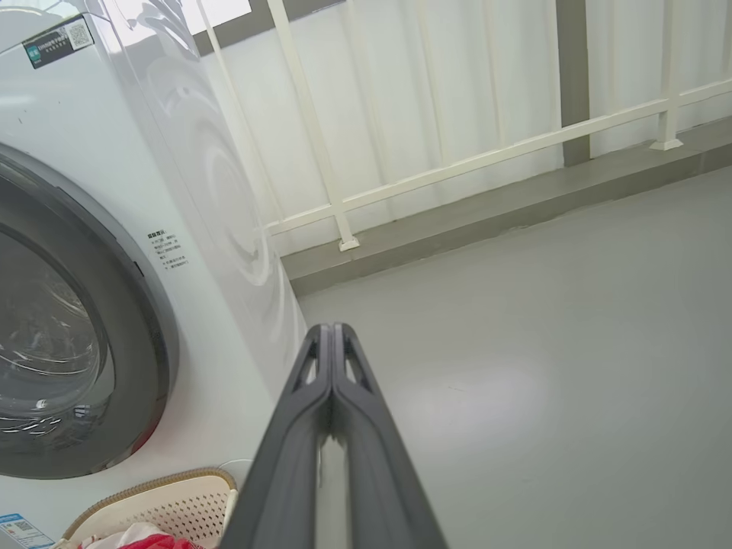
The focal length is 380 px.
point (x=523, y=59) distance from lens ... 1393 millimetres
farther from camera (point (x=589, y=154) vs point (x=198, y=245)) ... Point (x=589, y=154)
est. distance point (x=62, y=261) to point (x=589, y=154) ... 1731 millimetres
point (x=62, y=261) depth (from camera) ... 359 millimetres
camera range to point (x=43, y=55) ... 318 millimetres
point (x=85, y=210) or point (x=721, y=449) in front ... Point (x=85, y=210)
